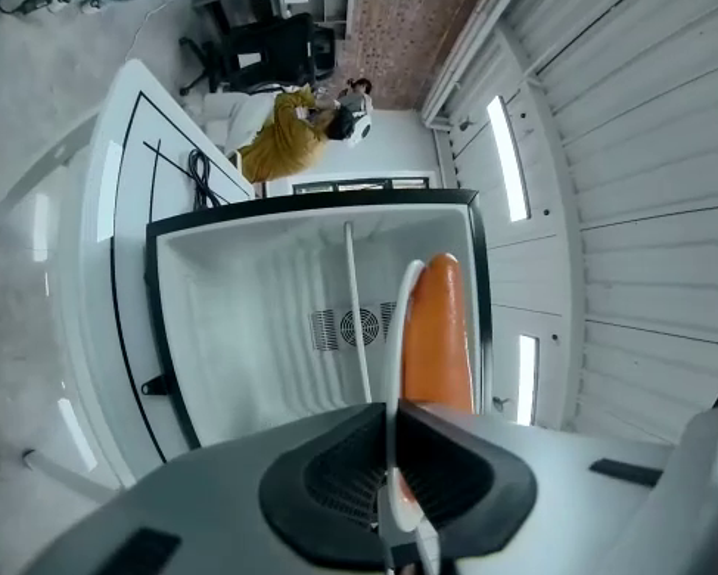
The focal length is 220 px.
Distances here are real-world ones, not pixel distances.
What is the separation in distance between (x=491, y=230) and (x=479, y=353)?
280.6 cm

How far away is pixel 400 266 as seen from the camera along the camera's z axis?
46.7cm

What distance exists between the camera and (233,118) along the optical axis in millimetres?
1127

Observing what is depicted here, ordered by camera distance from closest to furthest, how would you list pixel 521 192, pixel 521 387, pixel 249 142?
pixel 249 142 → pixel 521 192 → pixel 521 387

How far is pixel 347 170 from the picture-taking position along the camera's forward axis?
3161mm

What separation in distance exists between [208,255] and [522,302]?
2.70m

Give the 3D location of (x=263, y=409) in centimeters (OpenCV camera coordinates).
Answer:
(-21.4, 26.2, 43.7)

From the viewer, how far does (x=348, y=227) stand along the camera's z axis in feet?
0.96

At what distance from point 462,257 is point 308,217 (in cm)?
20.8

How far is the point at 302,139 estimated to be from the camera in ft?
3.65

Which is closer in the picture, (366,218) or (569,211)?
(366,218)

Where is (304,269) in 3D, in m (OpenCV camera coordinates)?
(-0.113, -0.038, 0.459)

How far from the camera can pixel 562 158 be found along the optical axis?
1.23 meters

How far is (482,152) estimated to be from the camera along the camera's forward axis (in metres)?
2.35

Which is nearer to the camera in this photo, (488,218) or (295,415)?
(295,415)

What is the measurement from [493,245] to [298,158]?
2447mm

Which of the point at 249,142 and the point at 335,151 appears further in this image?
the point at 335,151

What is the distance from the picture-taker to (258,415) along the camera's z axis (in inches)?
16.56

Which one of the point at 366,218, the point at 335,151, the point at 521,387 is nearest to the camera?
the point at 366,218

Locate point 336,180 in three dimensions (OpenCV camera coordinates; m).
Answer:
(-0.352, -1.595, 3.178)

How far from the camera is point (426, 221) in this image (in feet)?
1.02

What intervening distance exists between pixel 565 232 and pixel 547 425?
6.517 feet

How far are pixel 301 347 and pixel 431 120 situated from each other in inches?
147.65
